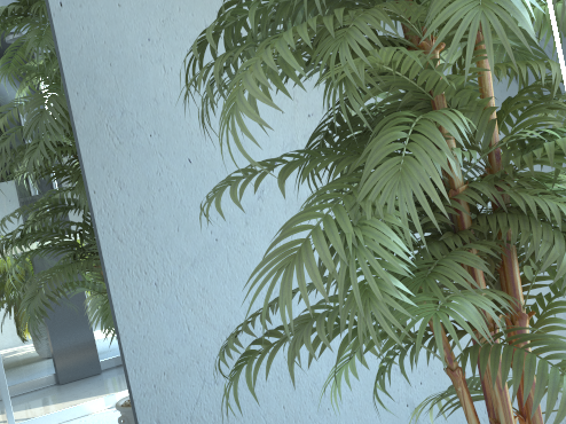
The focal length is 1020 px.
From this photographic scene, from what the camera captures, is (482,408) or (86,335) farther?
(482,408)

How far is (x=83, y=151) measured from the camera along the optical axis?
2.59 metres

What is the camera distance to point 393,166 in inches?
60.6

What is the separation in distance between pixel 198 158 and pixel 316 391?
73 centimetres

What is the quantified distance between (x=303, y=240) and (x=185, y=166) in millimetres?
1230

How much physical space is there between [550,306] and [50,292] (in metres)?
1.27

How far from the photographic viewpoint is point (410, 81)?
167cm

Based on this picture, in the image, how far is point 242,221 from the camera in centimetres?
278

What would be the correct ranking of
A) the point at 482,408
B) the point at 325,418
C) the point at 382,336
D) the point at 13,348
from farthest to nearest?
the point at 482,408 > the point at 325,418 > the point at 13,348 > the point at 382,336

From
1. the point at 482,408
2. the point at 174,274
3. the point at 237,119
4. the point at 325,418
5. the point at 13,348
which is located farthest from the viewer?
the point at 482,408

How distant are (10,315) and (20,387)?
0.18 meters

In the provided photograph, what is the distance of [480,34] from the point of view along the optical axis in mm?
1753

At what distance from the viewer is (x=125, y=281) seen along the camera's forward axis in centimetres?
263

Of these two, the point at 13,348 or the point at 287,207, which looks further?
the point at 287,207

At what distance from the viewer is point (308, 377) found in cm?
285

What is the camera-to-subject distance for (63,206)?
2577mm

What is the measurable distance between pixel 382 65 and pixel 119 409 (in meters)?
1.40

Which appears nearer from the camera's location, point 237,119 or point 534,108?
point 237,119

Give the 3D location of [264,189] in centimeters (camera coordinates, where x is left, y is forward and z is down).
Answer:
(5, 281, -6)

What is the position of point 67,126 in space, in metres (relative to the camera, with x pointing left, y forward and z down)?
(0.56, 2.59, -0.22)

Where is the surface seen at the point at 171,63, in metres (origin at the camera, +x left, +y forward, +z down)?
(0.30, 2.70, -0.40)

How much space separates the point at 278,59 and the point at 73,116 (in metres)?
1.08

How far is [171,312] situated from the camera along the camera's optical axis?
2678 mm
